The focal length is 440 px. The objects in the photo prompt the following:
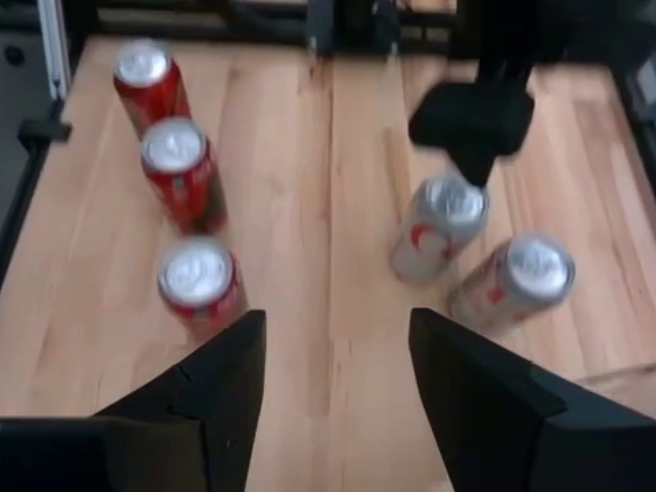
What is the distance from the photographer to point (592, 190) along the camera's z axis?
1.797 ft

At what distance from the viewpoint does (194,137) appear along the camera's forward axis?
1.247 feet

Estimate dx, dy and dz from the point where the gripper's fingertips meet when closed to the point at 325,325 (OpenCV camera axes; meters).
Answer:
(-0.006, 0.061, 0.334)

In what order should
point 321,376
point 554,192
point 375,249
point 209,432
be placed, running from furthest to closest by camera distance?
point 554,192 → point 375,249 → point 321,376 → point 209,432

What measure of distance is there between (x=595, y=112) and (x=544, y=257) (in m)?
0.354

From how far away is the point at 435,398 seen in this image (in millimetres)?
93

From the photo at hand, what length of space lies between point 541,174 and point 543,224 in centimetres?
7.1

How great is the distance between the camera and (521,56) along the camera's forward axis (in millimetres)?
261

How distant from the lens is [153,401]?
60 millimetres

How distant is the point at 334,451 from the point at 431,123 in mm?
294

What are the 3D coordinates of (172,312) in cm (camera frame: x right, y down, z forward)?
(-11.7, 5.0, 32.8)

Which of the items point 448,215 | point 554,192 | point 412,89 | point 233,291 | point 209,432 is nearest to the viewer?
point 209,432

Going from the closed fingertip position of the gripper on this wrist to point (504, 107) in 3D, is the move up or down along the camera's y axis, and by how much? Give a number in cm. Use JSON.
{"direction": "up", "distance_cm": 9.3}

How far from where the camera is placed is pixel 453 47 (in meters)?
0.281

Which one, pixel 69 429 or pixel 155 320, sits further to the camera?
pixel 155 320

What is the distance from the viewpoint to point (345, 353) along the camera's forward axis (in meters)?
0.433

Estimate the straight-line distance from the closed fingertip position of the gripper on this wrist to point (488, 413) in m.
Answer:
0.044

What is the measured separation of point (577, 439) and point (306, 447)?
0.378m

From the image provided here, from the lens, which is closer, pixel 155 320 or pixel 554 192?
pixel 155 320

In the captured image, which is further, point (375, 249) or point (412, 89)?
point (412, 89)

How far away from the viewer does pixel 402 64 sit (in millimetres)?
611

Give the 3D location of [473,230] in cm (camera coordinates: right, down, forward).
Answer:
(12.3, -1.3, 38.4)

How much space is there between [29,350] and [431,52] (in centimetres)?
60.5

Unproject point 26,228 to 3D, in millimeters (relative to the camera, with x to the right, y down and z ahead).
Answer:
(-325, -18, 456)

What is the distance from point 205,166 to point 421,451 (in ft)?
1.043

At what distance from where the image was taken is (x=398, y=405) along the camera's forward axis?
418 mm

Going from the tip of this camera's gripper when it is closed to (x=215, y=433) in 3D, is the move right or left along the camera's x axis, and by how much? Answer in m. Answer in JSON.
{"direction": "left", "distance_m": 0.020}
